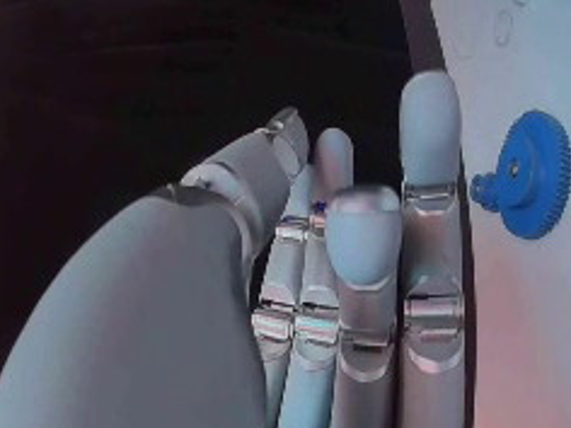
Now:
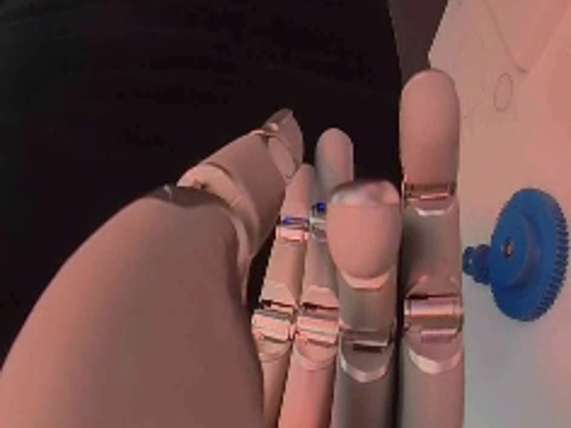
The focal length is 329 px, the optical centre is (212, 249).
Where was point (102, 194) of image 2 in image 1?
[111, 165]
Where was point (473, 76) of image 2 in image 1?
[473, 16]
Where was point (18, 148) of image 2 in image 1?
[23, 128]
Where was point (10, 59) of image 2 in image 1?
[11, 42]
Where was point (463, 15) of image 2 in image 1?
out of view
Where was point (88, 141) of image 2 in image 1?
[94, 115]
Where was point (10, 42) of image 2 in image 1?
[10, 26]
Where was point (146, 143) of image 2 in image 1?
[152, 113]
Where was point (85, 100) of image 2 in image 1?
[89, 75]
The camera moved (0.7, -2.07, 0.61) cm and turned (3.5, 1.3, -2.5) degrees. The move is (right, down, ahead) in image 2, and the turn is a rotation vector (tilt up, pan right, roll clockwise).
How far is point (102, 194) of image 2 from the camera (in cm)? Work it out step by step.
In image 1: (111, 165)
Lens distortion: too large to triangulate
Estimated depth: about 78.0 cm
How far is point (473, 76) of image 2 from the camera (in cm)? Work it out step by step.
In image 1: (473, 16)
Lens distortion: too large to triangulate
Estimated depth: about 20.7 cm
